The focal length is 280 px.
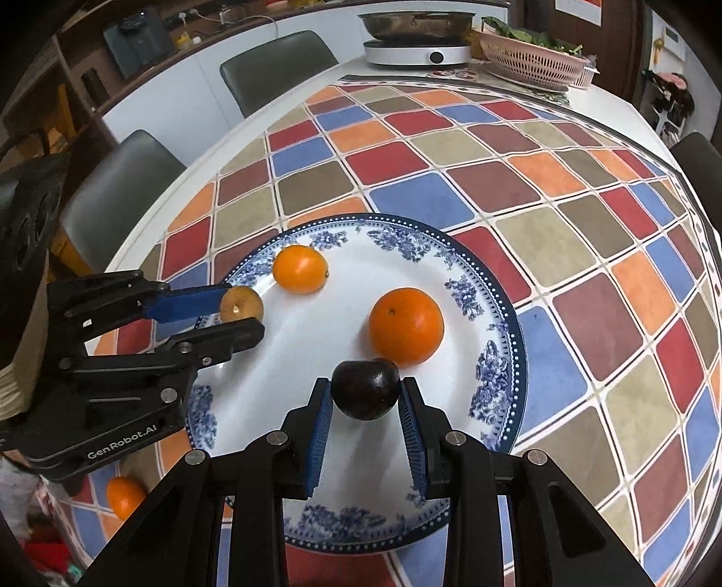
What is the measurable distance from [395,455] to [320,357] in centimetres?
7.3

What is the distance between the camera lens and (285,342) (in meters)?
0.174

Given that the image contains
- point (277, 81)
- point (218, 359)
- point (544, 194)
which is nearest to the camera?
point (218, 359)

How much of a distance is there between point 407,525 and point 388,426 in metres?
0.056

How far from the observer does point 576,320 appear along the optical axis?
0.148 m

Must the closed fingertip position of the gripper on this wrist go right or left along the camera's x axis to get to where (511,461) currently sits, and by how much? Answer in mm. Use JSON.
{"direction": "right", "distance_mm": 42}

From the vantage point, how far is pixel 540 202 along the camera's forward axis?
0.648ft

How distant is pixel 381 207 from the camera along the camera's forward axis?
0.219m

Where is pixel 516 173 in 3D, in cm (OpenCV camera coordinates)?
(14.7, -13.5, 21.8)

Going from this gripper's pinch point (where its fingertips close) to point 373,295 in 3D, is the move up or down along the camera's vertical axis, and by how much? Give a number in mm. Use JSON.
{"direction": "up", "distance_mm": 47}

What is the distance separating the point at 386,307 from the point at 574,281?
0.145 m

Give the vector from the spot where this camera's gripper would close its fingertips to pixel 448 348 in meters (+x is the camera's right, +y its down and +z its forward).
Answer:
(0.046, -0.015, 0.024)

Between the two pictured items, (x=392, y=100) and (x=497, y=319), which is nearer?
(x=497, y=319)

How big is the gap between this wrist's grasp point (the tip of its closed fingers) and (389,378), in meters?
0.024

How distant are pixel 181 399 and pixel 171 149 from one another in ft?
3.251

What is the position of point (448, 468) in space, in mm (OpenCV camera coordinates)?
(23, 44, 66)

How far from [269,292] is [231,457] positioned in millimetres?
140

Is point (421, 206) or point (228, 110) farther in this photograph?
point (228, 110)

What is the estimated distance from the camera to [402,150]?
0.257 metres

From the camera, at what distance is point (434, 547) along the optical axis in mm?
107

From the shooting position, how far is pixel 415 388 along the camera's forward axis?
0.103 m

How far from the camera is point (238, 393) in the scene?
0.162 meters

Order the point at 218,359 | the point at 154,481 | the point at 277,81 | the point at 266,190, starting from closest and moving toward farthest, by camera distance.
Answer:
the point at 218,359 < the point at 154,481 < the point at 266,190 < the point at 277,81

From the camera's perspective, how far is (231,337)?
0.413ft

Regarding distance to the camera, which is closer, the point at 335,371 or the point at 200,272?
the point at 335,371

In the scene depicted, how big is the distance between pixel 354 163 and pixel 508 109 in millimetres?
267

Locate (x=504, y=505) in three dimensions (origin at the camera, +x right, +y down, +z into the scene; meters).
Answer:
(0.077, 0.108, 0.112)
